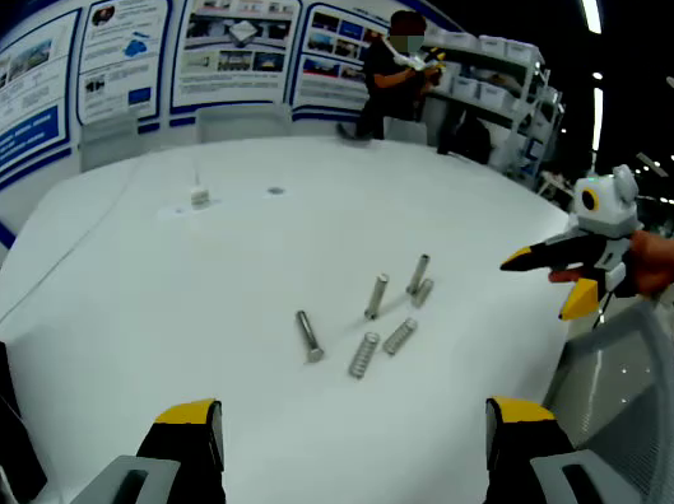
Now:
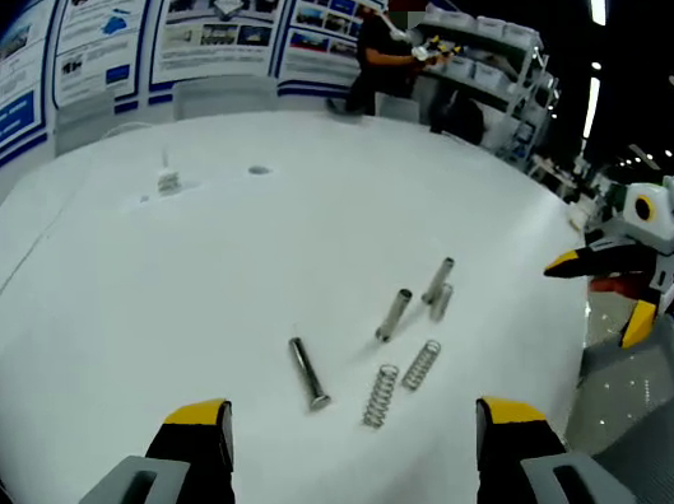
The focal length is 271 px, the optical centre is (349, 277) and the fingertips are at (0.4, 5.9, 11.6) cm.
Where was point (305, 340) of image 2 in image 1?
[308, 312]
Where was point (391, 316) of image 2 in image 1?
[374, 298]
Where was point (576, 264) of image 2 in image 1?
[530, 257]
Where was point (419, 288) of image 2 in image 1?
[405, 283]
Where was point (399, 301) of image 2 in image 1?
[378, 282]
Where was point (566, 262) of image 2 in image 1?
[520, 257]
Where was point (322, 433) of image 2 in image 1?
[317, 378]
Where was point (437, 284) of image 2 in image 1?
[418, 278]
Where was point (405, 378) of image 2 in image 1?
[385, 345]
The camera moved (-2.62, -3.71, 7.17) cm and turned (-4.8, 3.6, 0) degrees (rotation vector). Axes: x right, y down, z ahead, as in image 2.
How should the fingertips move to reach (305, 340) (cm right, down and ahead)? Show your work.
In image 1: (308, 312)
Lens distortion: small
Corrected for the turn = (308, 312) rotated by (4.8, -3.6, 0) degrees = (291, 289)
Disparity in y = 289 - 340 = -51 px
Pixels from centre = 289 - 277 = 12 px
Depth = (focal length * move down - pixels from centre * move ahead) / disparity = (271 * (-3.71) - 12 * 7.17) / (-51) = (-1005.41 - 86.04) / (-51) = -1091.45 / (-51) = 21.4 cm
Right of the camera = (x - centre x) * depth / focal length = (305 - 349) * 21.4 / 271 = -3.5 cm
Down from the camera = (y - centre y) * depth / focal length = (340 - 277) * 21.4 / 271 = 5.0 cm
From the fingertips = (right, down, depth) - fingertips = (-3.5, 5.0, 21.4) - (0.4, 5.9, 11.6) = (-3.9, -0.9, 9.8) cm
Between the fingers? no
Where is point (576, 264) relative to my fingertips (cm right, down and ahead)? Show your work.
In image 1: (530, 257)
Lens distortion: too large to triangulate
Depth: about 21.3 cm
Right of the camera: about 24.1 cm
Down from the camera: about -1.5 cm
From the fingertips = (right, down, depth) - fingertips = (24.1, -1.5, 21.3) - (0.4, 5.9, 11.6) = (23.7, -7.4, 9.7) cm
Between the fingers? no
